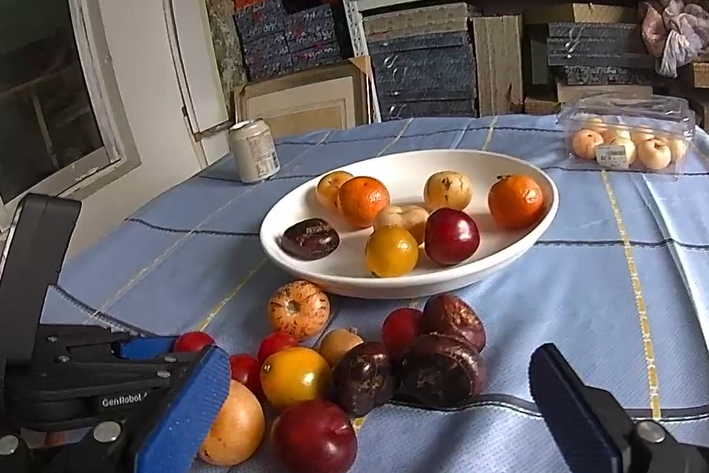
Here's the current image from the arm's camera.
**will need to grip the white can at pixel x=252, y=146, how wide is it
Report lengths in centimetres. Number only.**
6.3

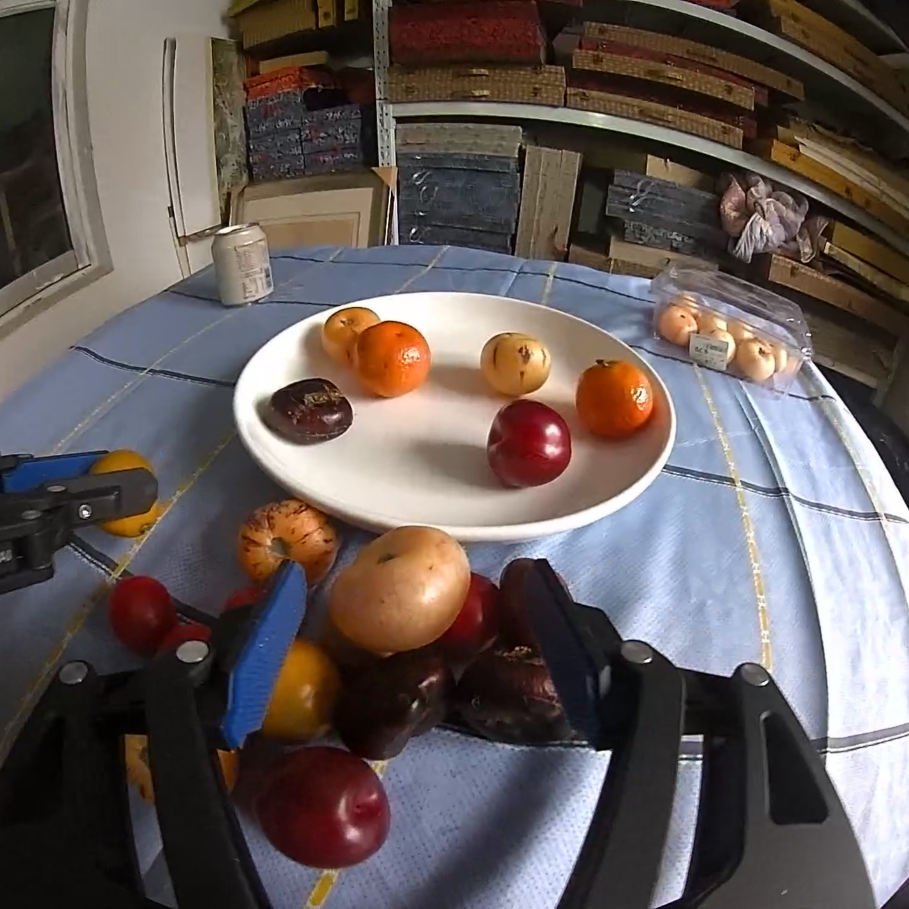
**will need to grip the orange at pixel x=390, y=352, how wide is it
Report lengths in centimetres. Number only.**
4.5

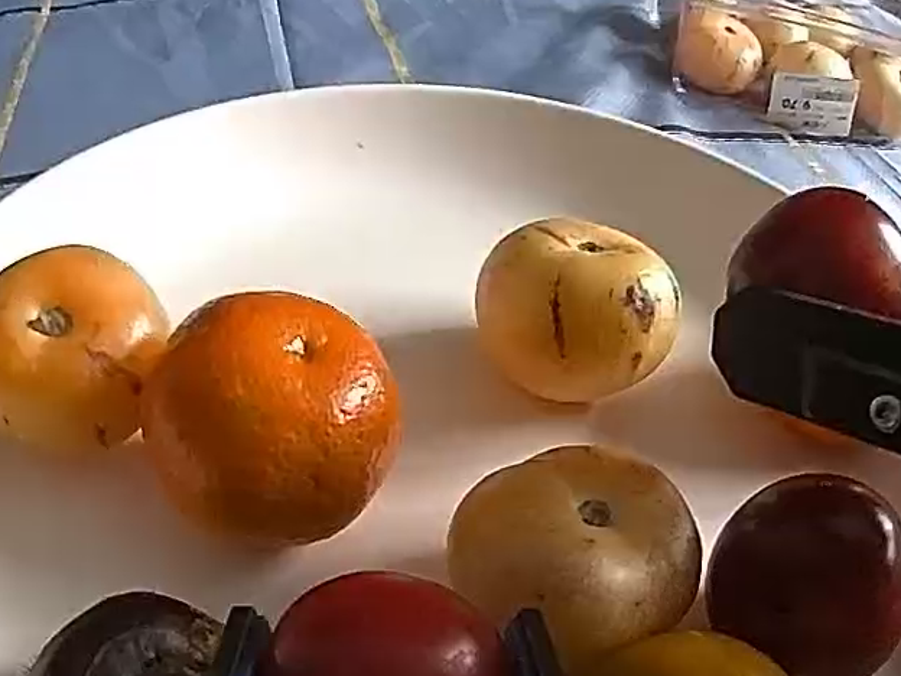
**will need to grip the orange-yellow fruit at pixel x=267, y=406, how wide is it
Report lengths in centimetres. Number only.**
4.5

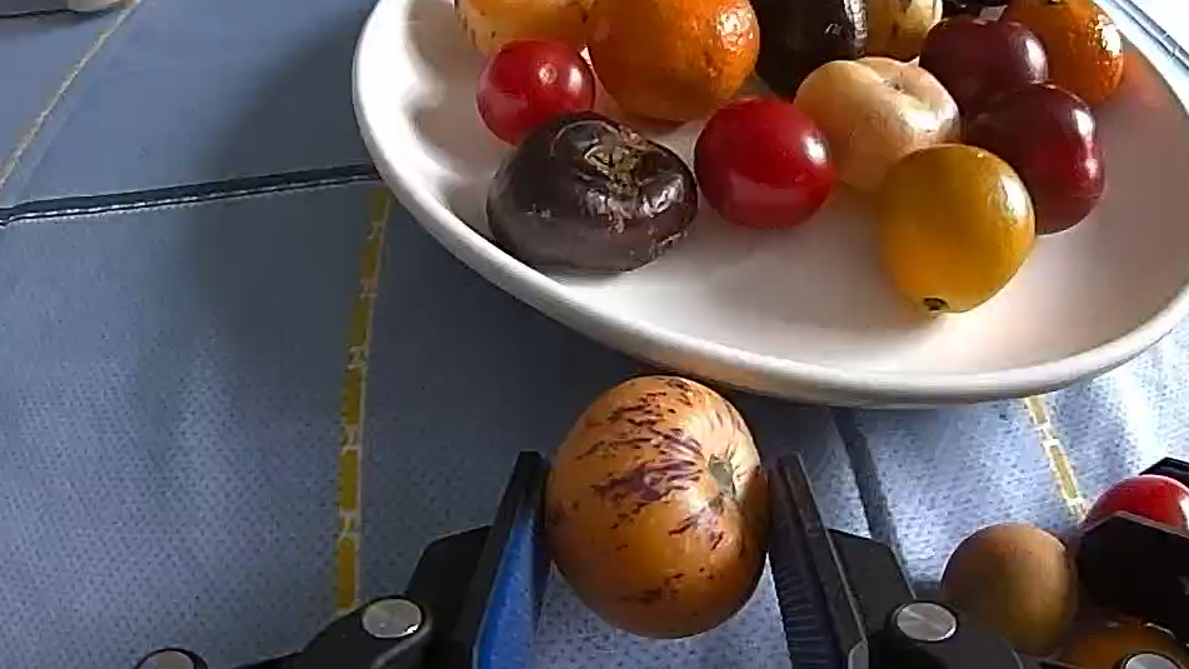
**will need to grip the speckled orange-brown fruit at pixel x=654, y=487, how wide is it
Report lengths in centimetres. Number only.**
3.2

